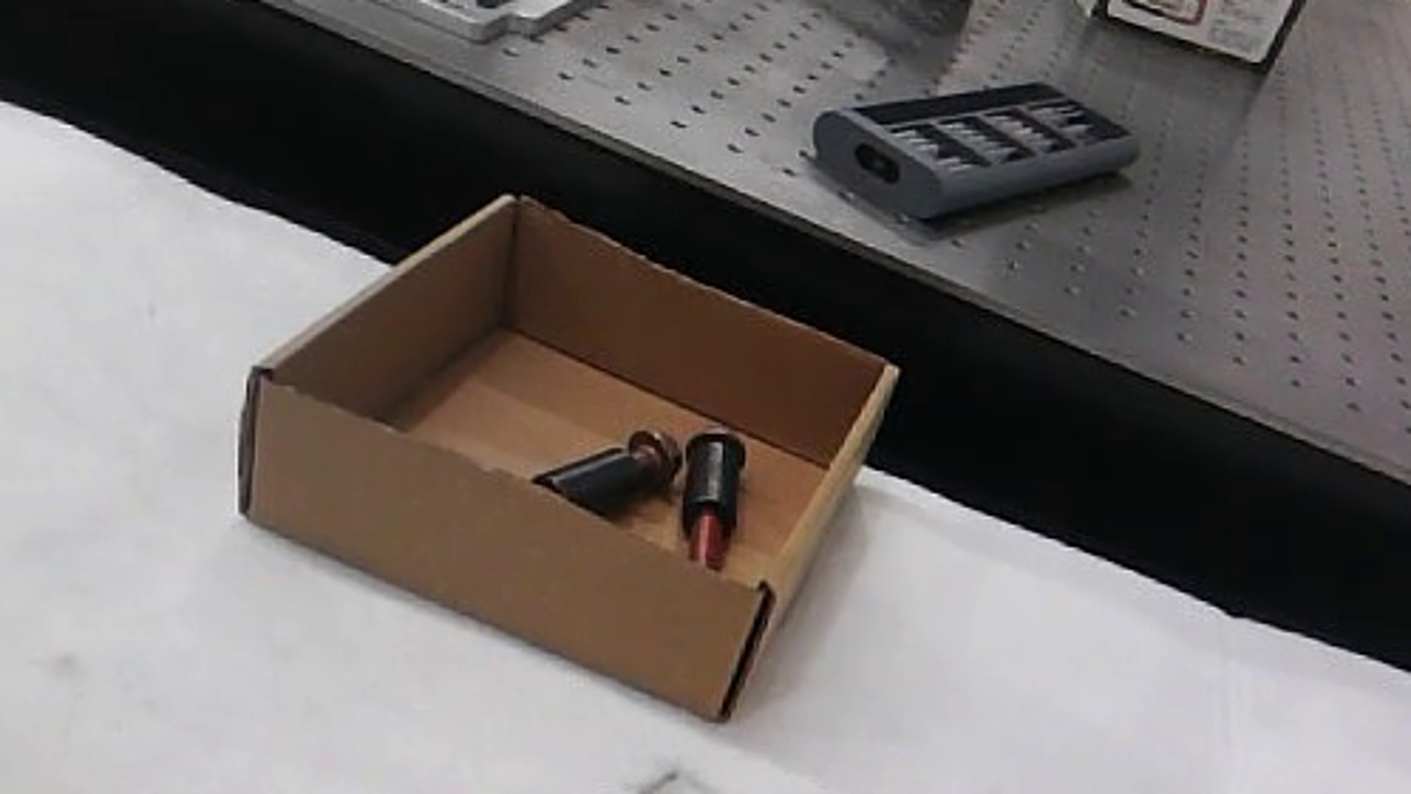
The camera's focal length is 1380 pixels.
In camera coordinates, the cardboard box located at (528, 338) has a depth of 51.4 centimeters.
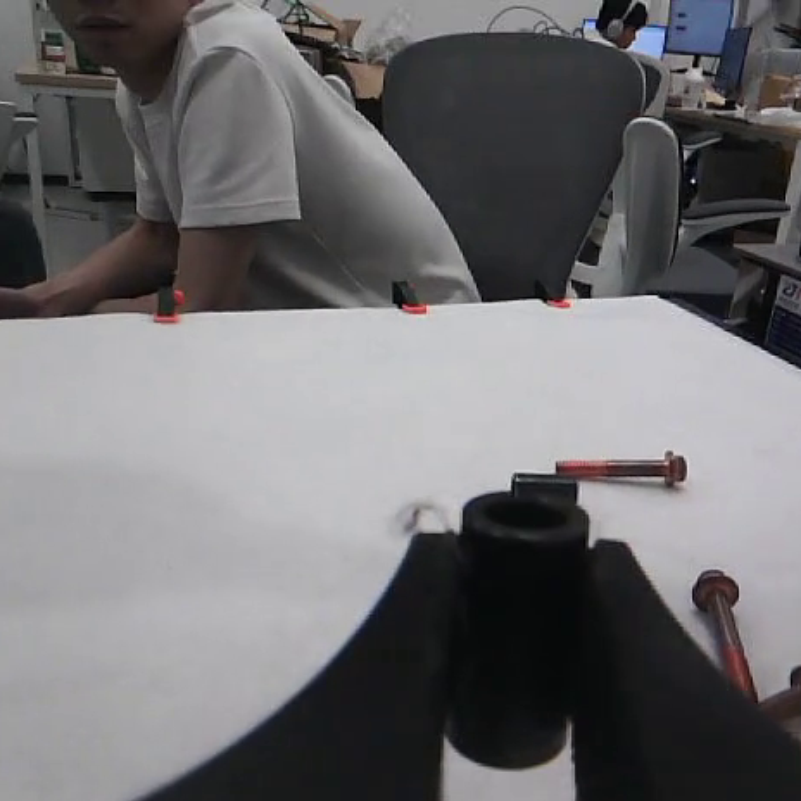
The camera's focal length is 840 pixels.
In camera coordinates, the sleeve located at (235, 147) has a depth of 89.0 centimeters.
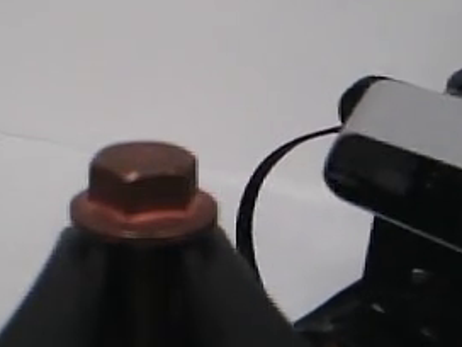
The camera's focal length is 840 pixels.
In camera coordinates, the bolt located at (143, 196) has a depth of 10.9 centimeters.
